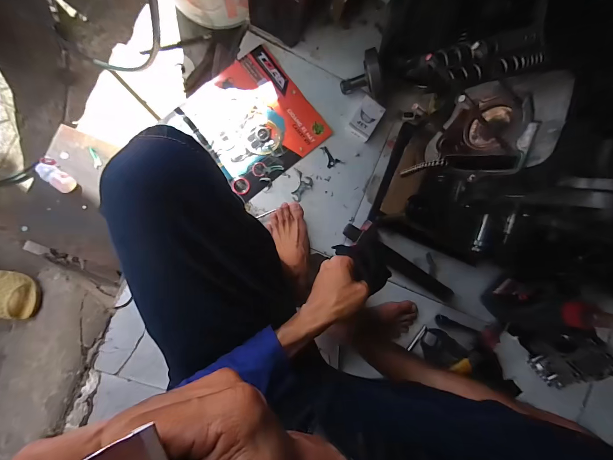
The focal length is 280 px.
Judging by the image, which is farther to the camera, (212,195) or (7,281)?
(7,281)

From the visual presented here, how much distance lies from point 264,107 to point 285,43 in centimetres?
16.3

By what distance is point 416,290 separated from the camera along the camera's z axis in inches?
27.39

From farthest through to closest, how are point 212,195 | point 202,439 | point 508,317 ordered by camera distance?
point 508,317 > point 212,195 > point 202,439

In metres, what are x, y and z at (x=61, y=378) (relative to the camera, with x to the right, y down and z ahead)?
(-0.512, 0.311, 0.589)

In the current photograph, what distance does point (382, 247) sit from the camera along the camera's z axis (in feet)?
2.209

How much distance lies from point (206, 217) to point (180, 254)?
46 millimetres

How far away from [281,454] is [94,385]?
64.7cm

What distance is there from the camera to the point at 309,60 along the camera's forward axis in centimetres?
66.0

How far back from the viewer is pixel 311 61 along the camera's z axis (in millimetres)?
658

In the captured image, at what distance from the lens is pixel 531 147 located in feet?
0.963

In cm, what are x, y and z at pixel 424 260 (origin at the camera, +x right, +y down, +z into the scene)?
(29.3, 7.5, 70.4)

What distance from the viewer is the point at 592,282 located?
28.56 inches

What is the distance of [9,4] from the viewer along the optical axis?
0.856 m

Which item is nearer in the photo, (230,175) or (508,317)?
(230,175)

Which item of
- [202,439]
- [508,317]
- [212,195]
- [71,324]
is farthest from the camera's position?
[508,317]

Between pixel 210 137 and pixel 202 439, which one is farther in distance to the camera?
pixel 210 137

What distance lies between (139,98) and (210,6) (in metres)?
0.287

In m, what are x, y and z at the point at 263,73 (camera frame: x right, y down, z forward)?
(-0.097, -0.357, 0.643)

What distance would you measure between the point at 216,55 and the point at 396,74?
0.460m

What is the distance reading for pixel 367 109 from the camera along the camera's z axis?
2.159 ft

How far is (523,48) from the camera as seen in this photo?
58.1cm

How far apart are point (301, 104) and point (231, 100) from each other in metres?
0.158
